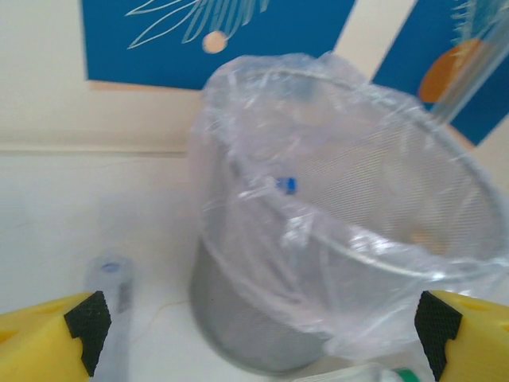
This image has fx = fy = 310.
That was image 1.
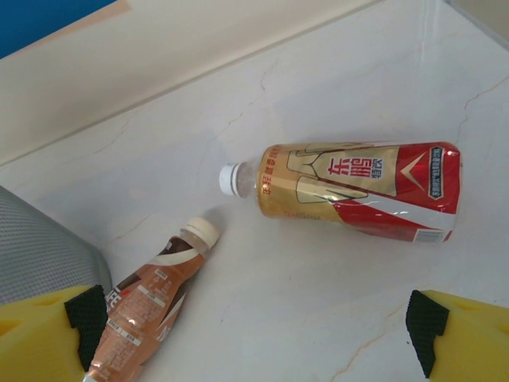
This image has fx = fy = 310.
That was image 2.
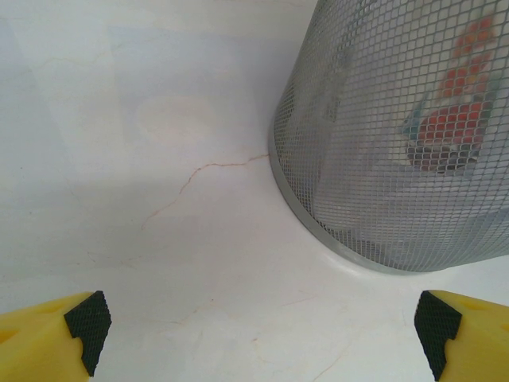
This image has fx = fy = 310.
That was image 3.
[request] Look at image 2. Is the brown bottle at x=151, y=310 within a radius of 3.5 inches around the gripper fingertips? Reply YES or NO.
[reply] NO
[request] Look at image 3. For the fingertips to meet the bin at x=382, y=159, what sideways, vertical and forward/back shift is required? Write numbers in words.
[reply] right by three inches, then up by one inch, then forward by three inches
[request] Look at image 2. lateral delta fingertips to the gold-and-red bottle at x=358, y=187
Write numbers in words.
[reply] right by three inches
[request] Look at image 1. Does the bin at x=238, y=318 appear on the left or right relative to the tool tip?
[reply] left
